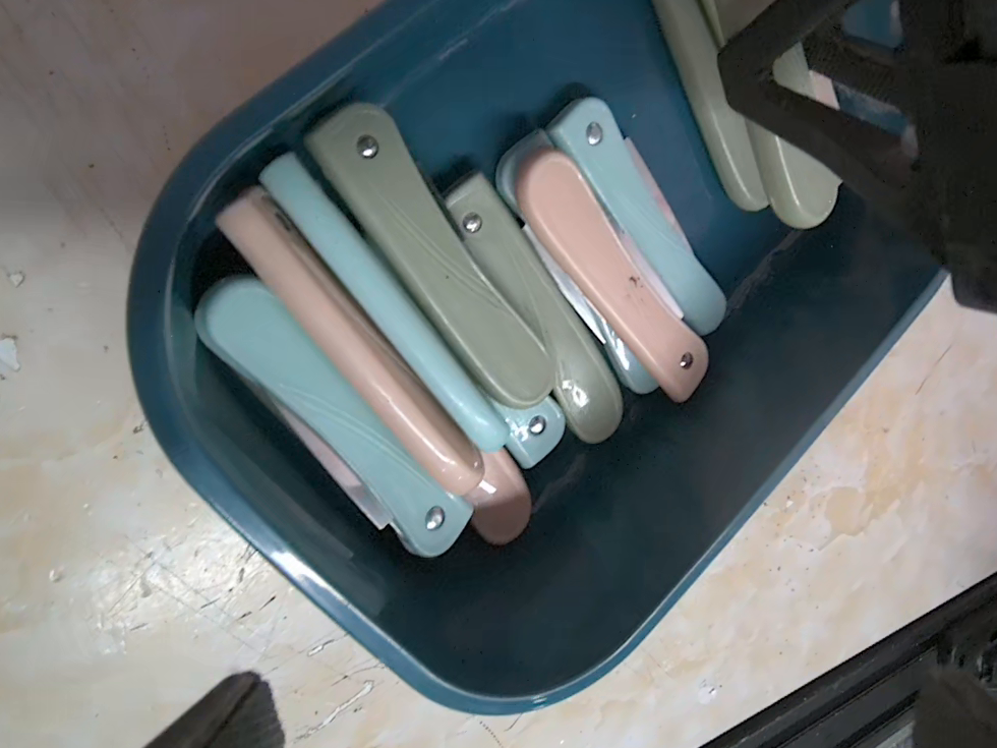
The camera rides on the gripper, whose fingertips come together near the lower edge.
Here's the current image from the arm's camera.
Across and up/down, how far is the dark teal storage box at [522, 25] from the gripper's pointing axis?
To center the dark teal storage box at [522, 25] on the tool axis, the gripper moves 0.7 inches left and 2.9 inches up.
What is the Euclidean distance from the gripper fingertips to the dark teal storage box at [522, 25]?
About 7.2 inches from the dark teal storage box at [522, 25].
